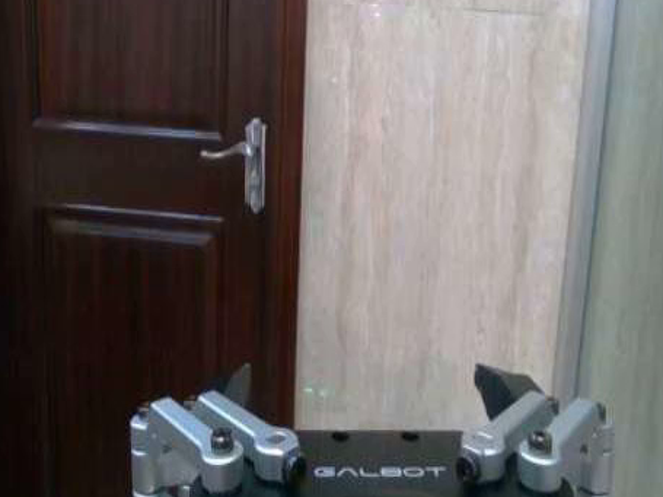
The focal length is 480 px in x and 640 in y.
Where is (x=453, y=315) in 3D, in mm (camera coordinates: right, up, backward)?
(233, -94, -904)

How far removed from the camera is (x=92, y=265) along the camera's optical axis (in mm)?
1071

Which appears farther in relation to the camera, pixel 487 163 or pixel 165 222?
pixel 165 222

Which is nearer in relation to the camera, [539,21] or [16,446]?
[539,21]

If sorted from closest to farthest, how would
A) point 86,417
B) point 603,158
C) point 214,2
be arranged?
point 603,158 → point 214,2 → point 86,417

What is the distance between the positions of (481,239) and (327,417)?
0.400m

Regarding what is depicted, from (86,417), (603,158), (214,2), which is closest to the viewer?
(603,158)

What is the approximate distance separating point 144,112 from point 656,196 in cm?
94.4

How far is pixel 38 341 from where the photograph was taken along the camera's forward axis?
111.0cm

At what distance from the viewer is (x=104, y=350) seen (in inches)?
43.42

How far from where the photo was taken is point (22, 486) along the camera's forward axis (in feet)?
3.843

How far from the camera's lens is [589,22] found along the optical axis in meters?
0.804

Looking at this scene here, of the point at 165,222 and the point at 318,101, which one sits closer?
the point at 318,101

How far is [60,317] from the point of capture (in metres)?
1.097

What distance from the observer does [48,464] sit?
1159 millimetres

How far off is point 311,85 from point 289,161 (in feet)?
0.370

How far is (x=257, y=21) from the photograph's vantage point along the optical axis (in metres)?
0.954

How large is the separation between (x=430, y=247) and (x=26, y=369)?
0.952 metres

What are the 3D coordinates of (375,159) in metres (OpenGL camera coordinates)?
(0.081, 0.126, -0.878)

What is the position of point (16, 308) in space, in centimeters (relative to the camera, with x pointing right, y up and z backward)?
(-72.2, -10.2, -110.0)

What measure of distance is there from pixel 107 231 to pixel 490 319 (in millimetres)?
825

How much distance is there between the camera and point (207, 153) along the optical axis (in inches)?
39.63

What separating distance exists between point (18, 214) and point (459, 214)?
3.144ft
